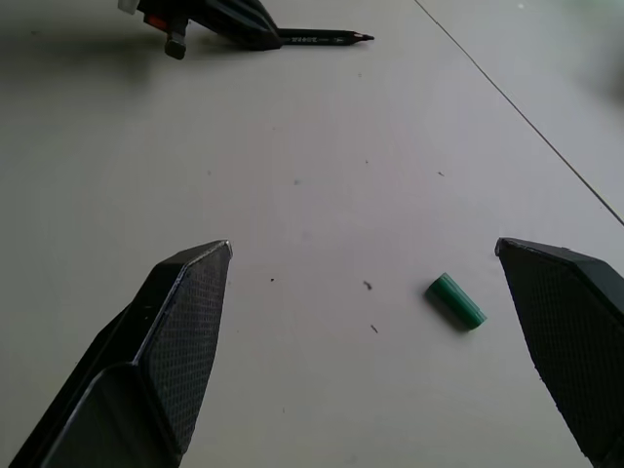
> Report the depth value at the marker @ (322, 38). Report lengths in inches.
Roughly 12.9 in.
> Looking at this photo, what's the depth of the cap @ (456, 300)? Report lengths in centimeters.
Roughly 19.6 cm.
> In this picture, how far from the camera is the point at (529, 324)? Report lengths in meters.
Roughly 0.087 m.
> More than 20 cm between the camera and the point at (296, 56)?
Yes.
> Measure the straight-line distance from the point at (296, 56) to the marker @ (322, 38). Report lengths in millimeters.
Roughly 38 mm.
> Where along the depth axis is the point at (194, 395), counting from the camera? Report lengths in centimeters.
Roughly 7.6 cm.
